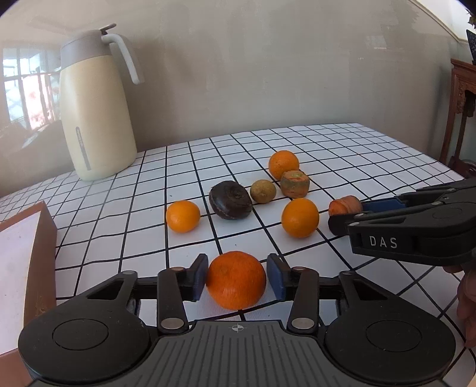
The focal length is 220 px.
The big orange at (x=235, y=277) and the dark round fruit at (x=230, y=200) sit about 10.4 cm from each other.
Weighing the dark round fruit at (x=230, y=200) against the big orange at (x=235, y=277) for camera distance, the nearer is the big orange.
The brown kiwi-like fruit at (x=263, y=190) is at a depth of 23.5 cm.
